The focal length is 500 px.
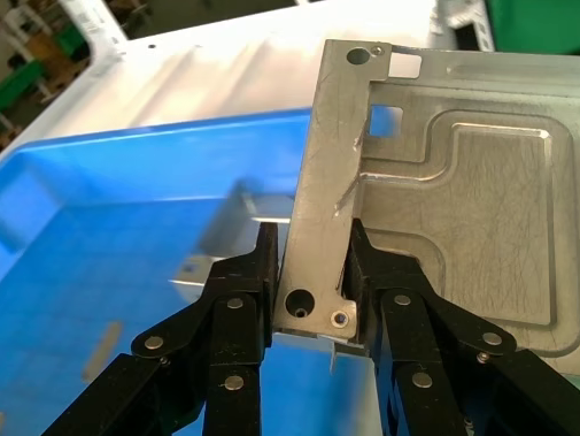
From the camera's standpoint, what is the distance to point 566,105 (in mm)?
206

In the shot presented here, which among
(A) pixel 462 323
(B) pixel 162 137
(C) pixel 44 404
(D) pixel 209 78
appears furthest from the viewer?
(D) pixel 209 78

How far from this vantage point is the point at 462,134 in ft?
0.678

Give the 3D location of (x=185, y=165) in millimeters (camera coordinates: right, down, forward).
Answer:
(-91, -46, 434)

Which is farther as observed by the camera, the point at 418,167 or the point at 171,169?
the point at 171,169

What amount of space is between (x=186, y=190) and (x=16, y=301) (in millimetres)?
178

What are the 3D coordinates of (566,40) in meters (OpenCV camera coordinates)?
(0.734, -0.470, 1.350)

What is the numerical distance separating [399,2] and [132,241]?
427 millimetres

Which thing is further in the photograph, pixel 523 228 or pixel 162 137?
pixel 162 137

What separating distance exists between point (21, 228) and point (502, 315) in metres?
0.453

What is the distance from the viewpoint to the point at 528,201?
0.194 m

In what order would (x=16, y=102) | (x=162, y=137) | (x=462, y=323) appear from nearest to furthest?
(x=462, y=323) < (x=162, y=137) < (x=16, y=102)

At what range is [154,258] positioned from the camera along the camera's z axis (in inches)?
16.29

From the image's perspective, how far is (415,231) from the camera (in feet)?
0.634

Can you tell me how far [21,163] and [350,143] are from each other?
0.426 metres

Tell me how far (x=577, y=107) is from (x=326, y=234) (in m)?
0.124

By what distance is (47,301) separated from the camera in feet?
1.362

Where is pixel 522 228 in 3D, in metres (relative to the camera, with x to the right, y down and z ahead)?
(0.087, 0.004, 0.190)

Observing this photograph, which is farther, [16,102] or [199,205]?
[16,102]

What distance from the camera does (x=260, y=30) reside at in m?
0.715

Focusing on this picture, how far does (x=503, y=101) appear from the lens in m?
0.208

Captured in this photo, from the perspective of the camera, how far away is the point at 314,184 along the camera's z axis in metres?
0.168

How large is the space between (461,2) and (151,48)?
3.317 feet
